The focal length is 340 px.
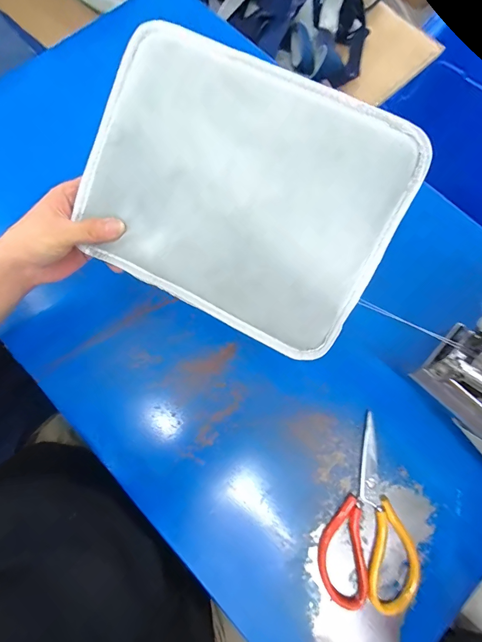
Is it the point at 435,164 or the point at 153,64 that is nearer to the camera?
the point at 153,64

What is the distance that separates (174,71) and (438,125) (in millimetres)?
961

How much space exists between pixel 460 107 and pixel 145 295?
1.032m

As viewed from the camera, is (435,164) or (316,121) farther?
(435,164)

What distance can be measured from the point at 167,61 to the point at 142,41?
35mm

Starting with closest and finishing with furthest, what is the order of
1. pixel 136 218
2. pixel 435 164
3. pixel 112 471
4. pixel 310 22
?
pixel 136 218 < pixel 112 471 < pixel 310 22 < pixel 435 164

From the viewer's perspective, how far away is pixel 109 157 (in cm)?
33.3

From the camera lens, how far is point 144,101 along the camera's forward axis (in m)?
0.319

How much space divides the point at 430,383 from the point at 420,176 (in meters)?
0.185

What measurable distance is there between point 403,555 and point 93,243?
1.539 ft

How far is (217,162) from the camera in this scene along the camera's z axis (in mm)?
314

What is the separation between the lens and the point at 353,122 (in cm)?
29.5

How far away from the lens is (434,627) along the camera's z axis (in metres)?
0.357

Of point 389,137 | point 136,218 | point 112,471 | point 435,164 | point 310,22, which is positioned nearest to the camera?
point 389,137

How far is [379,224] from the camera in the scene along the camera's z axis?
0.307 metres

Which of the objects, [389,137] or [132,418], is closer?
[389,137]

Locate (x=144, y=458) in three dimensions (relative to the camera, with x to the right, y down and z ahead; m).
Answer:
(-0.114, 0.163, 0.402)

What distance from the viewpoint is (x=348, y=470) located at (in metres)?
0.393

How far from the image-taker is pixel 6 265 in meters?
0.343

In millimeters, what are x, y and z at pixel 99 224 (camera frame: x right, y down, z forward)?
(-141, -96, 341)

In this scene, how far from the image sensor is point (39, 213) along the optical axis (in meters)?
0.346

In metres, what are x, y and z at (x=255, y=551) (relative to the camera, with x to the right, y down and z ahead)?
(0.015, 0.251, 0.371)

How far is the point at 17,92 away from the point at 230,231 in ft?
1.621
